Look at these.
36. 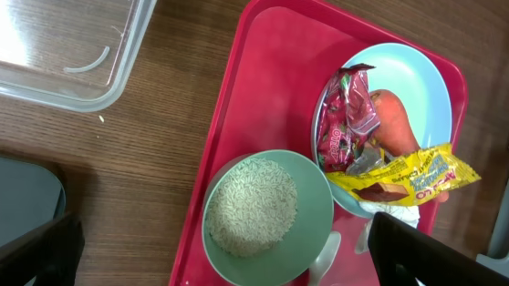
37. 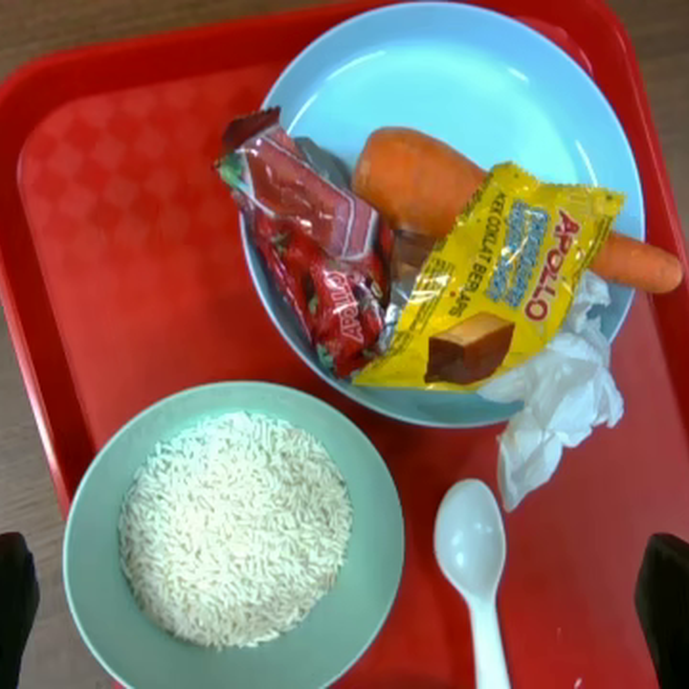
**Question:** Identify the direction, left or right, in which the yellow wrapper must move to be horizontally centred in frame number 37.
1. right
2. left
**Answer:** 2

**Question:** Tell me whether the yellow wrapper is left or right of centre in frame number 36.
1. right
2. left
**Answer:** 1

